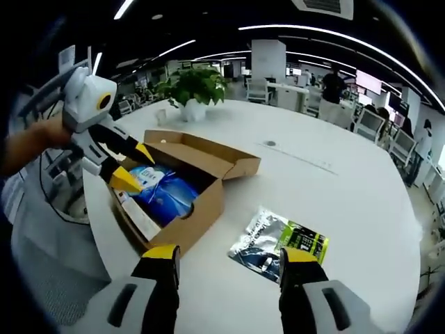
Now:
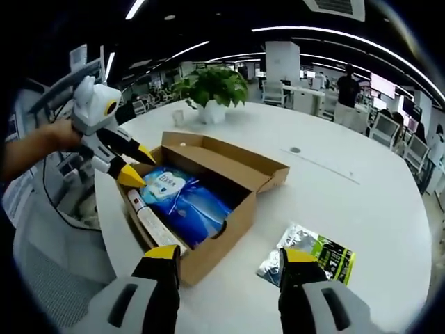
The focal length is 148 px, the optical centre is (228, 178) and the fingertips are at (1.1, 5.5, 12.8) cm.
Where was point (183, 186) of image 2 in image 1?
[161, 178]
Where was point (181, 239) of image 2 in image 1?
[158, 223]
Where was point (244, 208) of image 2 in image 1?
[212, 194]
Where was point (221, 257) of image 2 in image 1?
[194, 241]
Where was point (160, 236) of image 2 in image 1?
[140, 221]
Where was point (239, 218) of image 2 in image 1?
[207, 203]
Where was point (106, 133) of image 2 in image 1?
[100, 130]
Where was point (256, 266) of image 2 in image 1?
[227, 249]
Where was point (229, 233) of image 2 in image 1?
[199, 216]
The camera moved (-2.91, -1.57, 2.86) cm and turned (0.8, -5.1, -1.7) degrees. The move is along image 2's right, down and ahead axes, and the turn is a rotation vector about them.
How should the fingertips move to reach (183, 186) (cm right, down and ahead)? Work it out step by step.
Same point in image 1: (161, 178)
Lens distortion: small
With the camera's turn undone = (161, 178) rotated by (-0.8, 5.1, 1.7) degrees = (176, 178)
Disparity in y = 178 - 186 = -8 px, too small to triangulate
Depth ~ 27.4 cm
Right of the camera ~ -8.7 cm
Down from the camera ~ 1.5 cm
Offset = (right, down, depth) - fingertips = (-8.7, 1.5, 27.4) - (1.1, 5.5, 12.8) = (-9.8, -4.0, 14.6) cm
Would the fingertips close on that exact spot? no
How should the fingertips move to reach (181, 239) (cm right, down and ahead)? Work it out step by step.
Same point in image 1: (158, 223)
Lens distortion: too large to triangulate
Depth ~ 24.2 cm
Right of the camera ~ -8.5 cm
Down from the camera ~ 11.0 cm
Offset = (right, down, depth) - fingertips = (-8.5, 11.0, 24.2) - (1.1, 5.5, 12.8) = (-9.6, 5.5, 11.4) cm
Would the fingertips close on that exact spot? no
